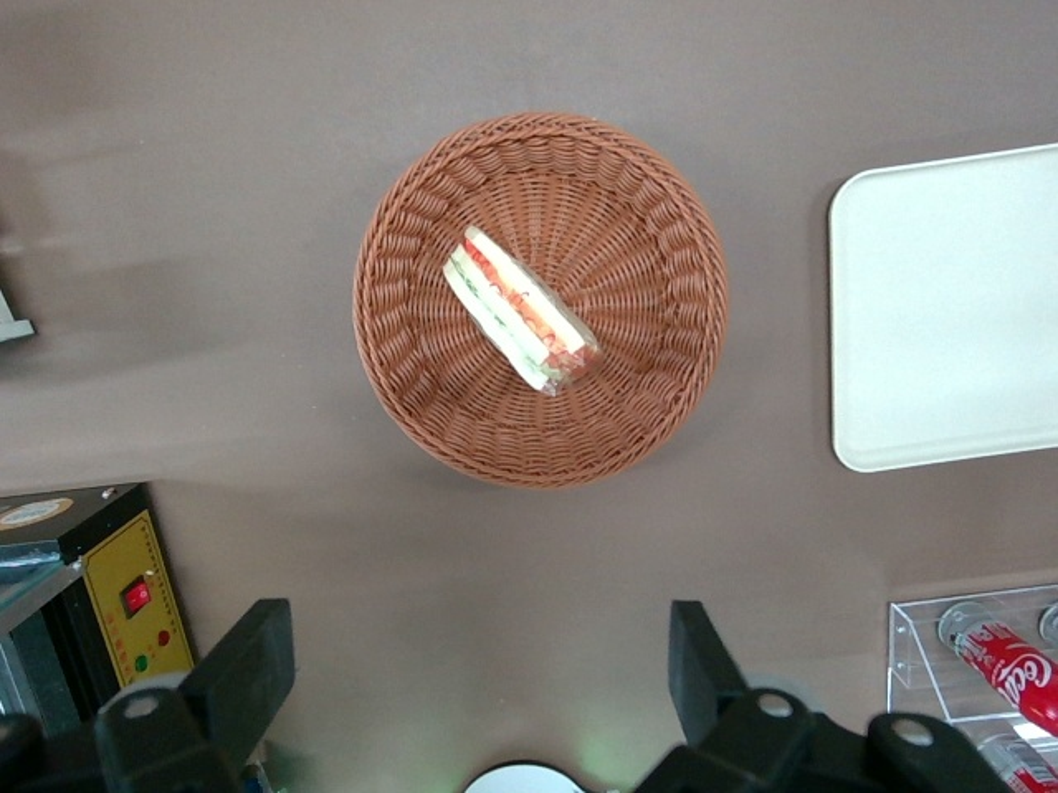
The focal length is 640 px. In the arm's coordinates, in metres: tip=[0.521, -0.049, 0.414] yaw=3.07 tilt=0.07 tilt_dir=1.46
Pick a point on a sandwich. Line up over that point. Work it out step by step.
Sandwich: pixel (518, 311)
Spot straight below the gripper: (517, 355)
Offset right in the picture ~ 0.003 m
Offset up in the picture ~ 0.047 m
Picture right, in the arm's axes = (cos(yaw), sin(yaw)) = (cos(3.07), sin(3.07)) = (-0.997, 0.072)
Picture up, in the arm's axes = (-sin(yaw), cos(yaw)) = (-0.072, -0.997)
Move = offset right * picture right + offset up * picture up = 0.003 * (-0.997, 0.072) + 0.047 * (-0.072, -0.997) = (-0.006, -0.047) m
Target = tip + move = (0.521, -0.049) + (-0.006, -0.047) = (0.515, -0.096) m
Distance to move = sqrt((-0.006)**2 + (-0.047)**2) = 0.047 m
Lined up to begin with (within 0.02 m)? 0.047 >= 0.02, so no
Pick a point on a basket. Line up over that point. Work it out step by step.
Basket: pixel (662, 397)
Spot straight below the gripper: (517, 355)
Offset right in the picture ~ 0.122 m
Offset up in the picture ~ -0.032 m
Picture right, in the arm's axes = (cos(yaw), sin(yaw)) = (cos(3.07), sin(3.07)) = (-0.997, 0.072)
Picture up, in the arm's axes = (-sin(yaw), cos(yaw)) = (-0.072, -0.997)
Move = offset right * picture right + offset up * picture up = 0.122 * (-0.997, 0.072) + (-0.032) * (-0.072, -0.997) = (-0.119, 0.041) m
Target = tip + move = (0.521, -0.049) + (-0.119, 0.041) = (0.402, -0.008) m
Distance to move = sqrt((-0.119)**2 + 0.041**2) = 0.126 m
Lined up to begin with (within 0.02 m)? 0.126 >= 0.02, so no
